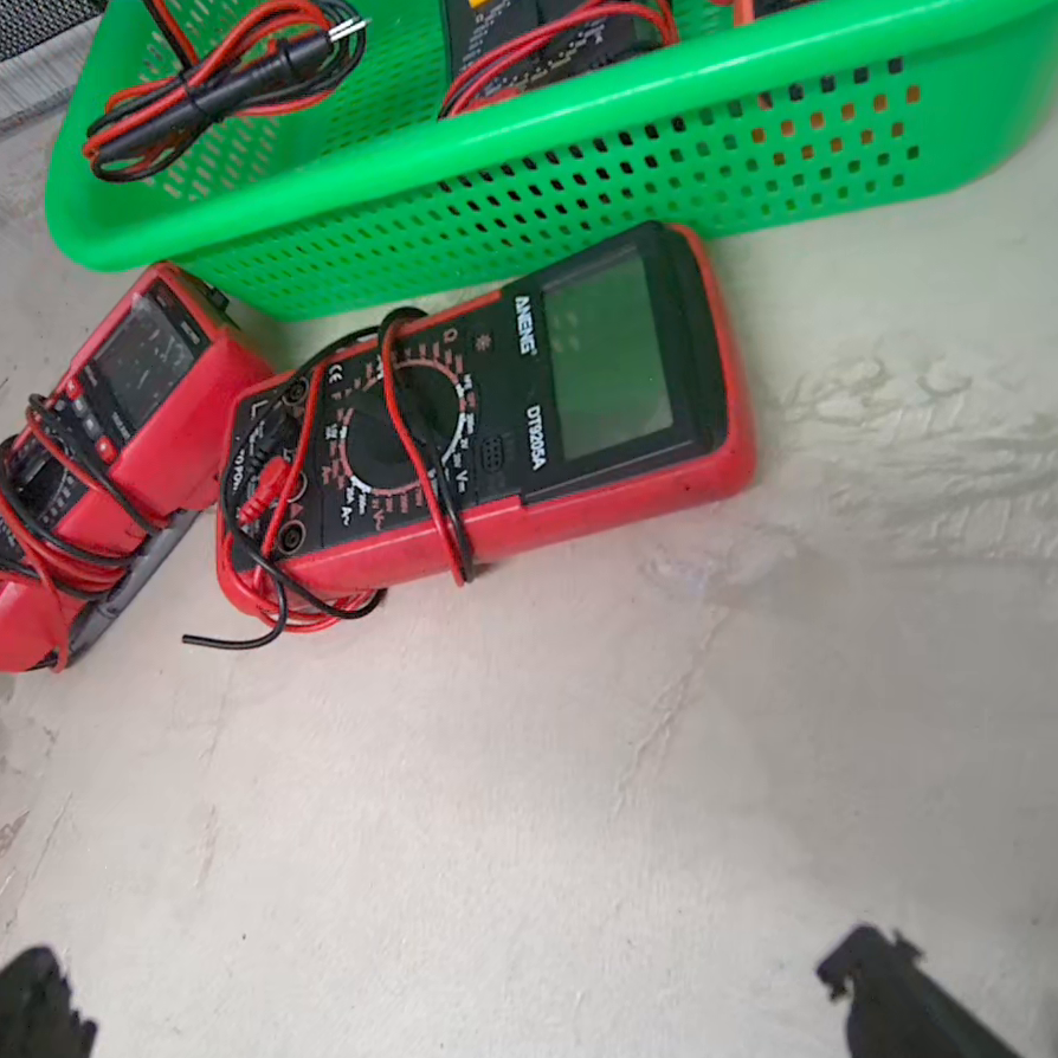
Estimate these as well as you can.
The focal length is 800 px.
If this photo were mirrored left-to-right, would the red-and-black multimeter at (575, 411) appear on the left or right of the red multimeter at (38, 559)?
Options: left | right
left
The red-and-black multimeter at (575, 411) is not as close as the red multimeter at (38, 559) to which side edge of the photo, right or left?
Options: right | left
left
